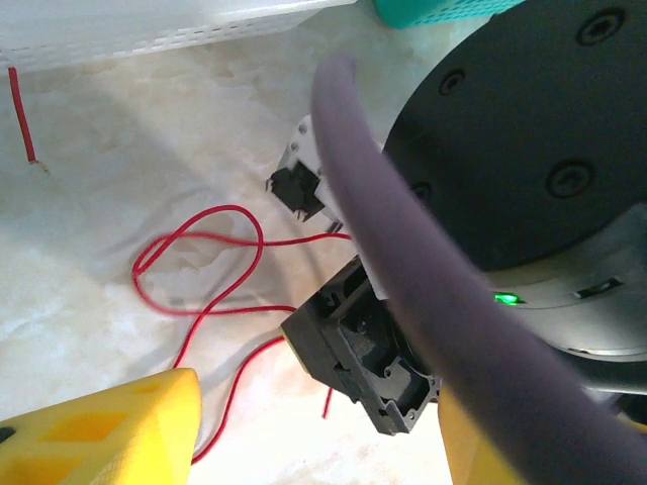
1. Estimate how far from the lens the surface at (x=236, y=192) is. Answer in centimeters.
Approx. 25.3cm.
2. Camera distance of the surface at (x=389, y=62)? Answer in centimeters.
Approx. 31.1cm.
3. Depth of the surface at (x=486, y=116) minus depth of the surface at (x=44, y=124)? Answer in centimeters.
Approx. -13.9cm.
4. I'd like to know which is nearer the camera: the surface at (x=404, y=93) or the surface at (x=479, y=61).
The surface at (x=479, y=61).
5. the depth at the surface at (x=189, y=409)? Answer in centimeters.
Approx. 8.7cm.
